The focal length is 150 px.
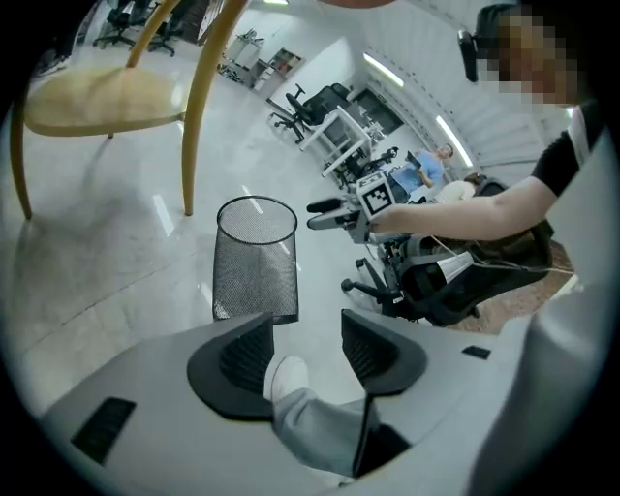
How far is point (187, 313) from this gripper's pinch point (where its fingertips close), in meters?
0.349

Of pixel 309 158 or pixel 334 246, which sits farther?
pixel 309 158

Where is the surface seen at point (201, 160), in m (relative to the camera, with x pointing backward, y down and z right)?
(-0.504, -0.364, -0.464)

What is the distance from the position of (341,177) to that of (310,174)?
1.021m

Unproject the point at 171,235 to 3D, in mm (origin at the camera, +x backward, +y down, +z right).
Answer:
(-315, -21, -374)

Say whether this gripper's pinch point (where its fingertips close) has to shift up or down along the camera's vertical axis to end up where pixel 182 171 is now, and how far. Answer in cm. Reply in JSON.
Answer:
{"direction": "up", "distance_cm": 22.3}

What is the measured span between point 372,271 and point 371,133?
110.04 inches

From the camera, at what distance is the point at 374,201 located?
278 millimetres

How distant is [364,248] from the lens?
1511mm

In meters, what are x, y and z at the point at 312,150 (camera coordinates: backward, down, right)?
(-2.318, -1.637, 0.076)

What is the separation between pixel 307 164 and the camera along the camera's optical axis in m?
1.605

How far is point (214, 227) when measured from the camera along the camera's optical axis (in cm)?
42.9

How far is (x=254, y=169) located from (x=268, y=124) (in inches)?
48.96

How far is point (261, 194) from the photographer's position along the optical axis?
2.256ft

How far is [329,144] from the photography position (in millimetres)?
4320

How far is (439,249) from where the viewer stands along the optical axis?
0.568 meters

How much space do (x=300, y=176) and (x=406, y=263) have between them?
1.044 metres

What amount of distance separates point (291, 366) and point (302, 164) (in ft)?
5.377

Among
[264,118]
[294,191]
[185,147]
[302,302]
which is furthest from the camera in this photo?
[264,118]

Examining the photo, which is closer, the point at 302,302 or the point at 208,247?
the point at 208,247

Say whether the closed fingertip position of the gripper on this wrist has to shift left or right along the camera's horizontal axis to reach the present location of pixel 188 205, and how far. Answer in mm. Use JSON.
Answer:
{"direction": "left", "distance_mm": 354}

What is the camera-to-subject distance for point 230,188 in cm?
55.5

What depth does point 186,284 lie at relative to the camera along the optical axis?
29.6 centimetres

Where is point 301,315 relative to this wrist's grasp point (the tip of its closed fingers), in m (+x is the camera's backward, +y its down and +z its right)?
(-0.398, 0.213, -0.032)

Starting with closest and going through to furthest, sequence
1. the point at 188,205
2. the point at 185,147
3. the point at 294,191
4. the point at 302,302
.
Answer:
the point at 185,147 → the point at 188,205 → the point at 302,302 → the point at 294,191

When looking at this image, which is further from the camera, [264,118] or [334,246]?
[264,118]

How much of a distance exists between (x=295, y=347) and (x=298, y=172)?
1264 millimetres
